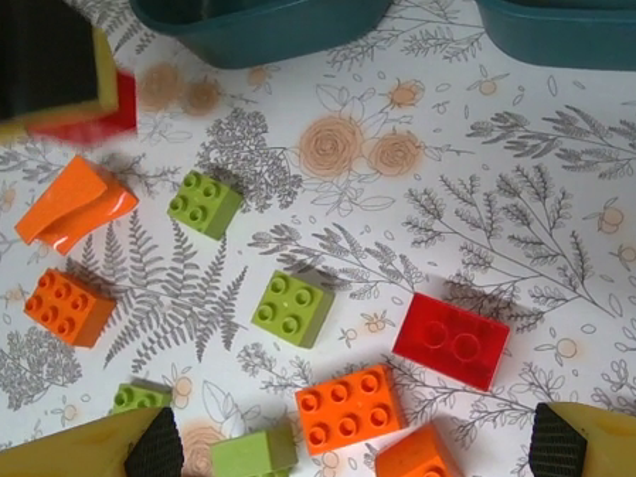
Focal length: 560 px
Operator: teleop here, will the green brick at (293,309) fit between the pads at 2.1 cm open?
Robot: no
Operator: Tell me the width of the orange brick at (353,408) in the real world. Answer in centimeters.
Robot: 3.0
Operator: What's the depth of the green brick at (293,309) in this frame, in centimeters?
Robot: 29.2
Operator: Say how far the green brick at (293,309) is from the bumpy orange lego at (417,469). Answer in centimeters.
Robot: 10.0
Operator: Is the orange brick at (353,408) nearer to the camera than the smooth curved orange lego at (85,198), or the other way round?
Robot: orange brick
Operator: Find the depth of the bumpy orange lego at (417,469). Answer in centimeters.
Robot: 24.1
